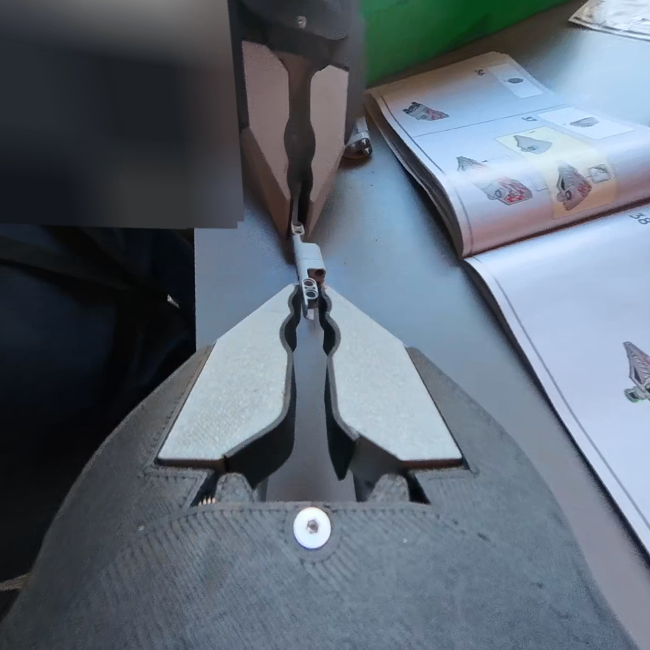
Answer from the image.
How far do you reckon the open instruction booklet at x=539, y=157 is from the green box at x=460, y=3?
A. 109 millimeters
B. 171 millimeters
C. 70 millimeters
B

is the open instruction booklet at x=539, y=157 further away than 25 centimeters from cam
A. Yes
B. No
B

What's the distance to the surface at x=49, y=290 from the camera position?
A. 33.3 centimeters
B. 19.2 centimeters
B

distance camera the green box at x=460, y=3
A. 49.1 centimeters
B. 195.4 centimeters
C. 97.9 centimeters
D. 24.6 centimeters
D

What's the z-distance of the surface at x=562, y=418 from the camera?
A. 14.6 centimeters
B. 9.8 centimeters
A

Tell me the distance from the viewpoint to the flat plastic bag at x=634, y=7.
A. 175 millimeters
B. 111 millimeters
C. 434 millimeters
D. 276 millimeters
D

